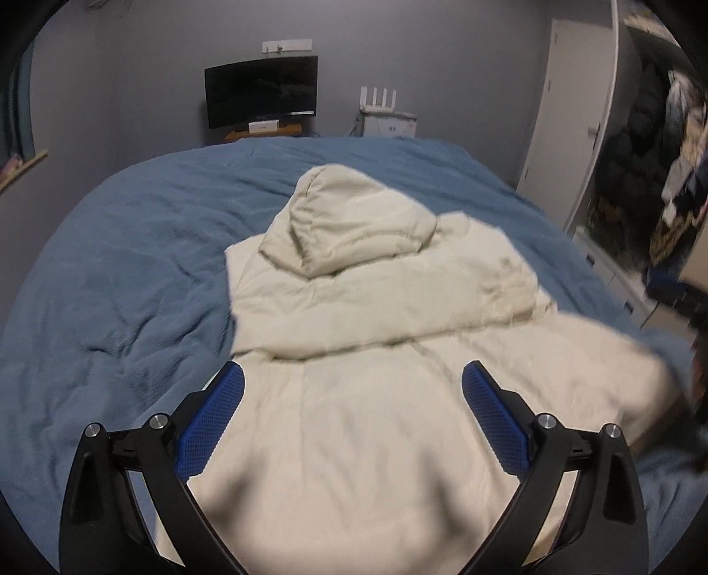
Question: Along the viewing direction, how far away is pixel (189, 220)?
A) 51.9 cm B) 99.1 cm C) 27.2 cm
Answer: A

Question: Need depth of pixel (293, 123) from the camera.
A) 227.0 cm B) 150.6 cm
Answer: B

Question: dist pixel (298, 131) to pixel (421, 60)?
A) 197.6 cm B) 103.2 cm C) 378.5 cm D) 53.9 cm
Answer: B

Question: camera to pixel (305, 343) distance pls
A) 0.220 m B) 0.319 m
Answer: B

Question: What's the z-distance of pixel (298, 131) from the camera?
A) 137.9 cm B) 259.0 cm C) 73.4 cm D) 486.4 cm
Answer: A

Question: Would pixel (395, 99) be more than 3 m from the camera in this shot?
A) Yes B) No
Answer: B

